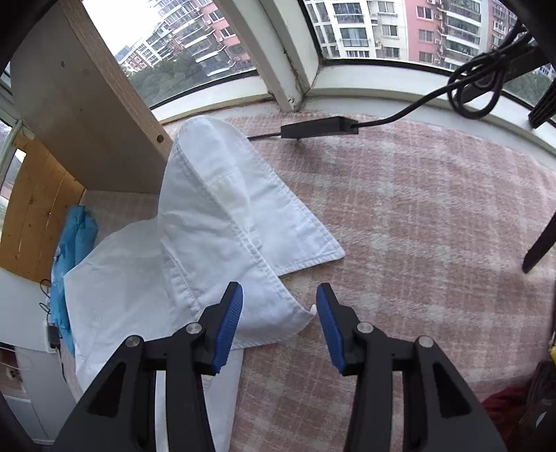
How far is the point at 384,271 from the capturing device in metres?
0.127

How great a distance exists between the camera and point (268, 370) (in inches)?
5.23

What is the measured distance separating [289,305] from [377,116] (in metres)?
0.179

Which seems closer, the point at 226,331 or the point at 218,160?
the point at 226,331

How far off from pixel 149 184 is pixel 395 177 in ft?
0.867

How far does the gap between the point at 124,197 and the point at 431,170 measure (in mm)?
410

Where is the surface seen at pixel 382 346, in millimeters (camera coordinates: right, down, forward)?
(39, 42, 66)

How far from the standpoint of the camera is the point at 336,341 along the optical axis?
7.7 cm

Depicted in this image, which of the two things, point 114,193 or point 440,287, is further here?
point 114,193

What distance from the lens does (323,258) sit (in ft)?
0.462

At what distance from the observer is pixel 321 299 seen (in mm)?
108

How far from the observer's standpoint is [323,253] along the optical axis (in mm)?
142

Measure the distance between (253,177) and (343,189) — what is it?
2.80 inches

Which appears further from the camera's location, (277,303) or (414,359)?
(277,303)

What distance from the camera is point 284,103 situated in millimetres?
192

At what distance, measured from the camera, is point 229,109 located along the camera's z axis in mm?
246

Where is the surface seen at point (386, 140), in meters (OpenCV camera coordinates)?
(0.092, -0.079, 0.155)

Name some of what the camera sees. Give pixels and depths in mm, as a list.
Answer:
- collar (222, 215): 133 mm
